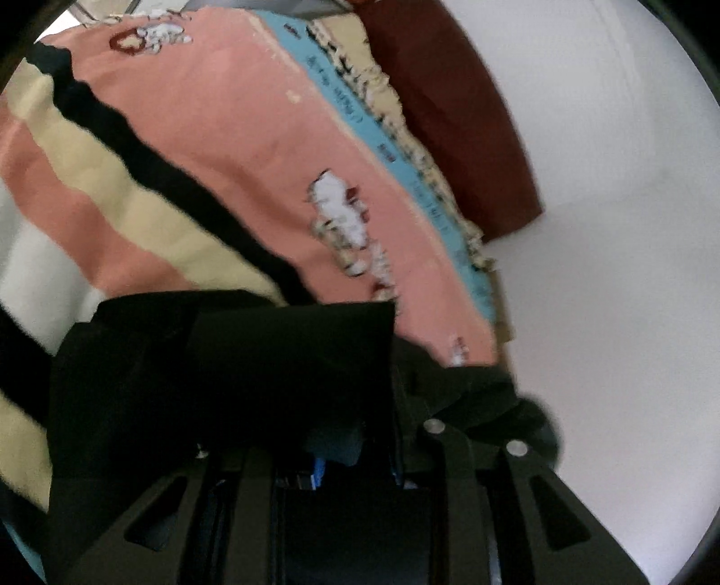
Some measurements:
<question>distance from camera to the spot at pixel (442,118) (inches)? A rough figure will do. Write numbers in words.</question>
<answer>forty inches</answer>
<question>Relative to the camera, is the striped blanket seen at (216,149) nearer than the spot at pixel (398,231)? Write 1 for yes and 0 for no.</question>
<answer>1</answer>
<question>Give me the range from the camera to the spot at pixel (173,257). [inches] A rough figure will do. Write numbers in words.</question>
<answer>six inches</answer>
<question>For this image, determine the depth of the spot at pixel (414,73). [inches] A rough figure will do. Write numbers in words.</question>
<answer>thirty-four inches</answer>
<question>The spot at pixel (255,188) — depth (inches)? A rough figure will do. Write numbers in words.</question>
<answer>ten inches</answer>
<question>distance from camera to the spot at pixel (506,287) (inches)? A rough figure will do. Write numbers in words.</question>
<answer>fifty-two inches</answer>
